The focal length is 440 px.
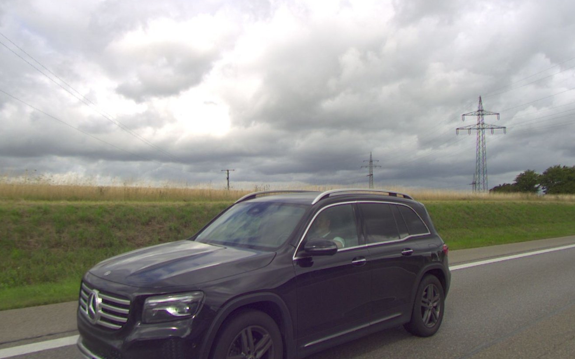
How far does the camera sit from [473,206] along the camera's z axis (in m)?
27.8

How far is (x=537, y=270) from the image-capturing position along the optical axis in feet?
34.6

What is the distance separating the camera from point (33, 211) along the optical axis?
9.93m

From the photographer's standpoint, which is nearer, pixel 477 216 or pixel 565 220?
pixel 477 216

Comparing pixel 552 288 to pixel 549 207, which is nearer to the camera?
pixel 552 288

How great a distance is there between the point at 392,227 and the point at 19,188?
39.5 ft

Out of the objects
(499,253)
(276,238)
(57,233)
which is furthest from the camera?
(499,253)

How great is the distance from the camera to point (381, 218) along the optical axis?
4.93 m

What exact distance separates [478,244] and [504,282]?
1011 cm

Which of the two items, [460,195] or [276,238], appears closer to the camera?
[276,238]

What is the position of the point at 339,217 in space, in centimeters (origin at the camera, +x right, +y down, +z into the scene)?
(49, 36, 427)

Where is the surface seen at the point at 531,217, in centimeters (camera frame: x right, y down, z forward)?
(1684, 263, 3214)

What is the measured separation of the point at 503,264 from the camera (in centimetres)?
1176

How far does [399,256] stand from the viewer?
16.0 ft

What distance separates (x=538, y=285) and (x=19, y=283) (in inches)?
389

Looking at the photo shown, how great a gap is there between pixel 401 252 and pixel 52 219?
863cm

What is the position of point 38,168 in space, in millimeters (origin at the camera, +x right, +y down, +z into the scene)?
(-9220, -388, 15313)

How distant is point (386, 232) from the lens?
4.87 m

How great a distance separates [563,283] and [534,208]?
95.2 ft

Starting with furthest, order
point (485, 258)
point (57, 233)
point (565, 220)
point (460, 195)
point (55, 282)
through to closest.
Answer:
point (565, 220), point (460, 195), point (485, 258), point (57, 233), point (55, 282)

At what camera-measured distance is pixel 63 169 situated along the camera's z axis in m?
14.7

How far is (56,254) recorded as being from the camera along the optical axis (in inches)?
360

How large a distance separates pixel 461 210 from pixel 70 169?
2091 centimetres
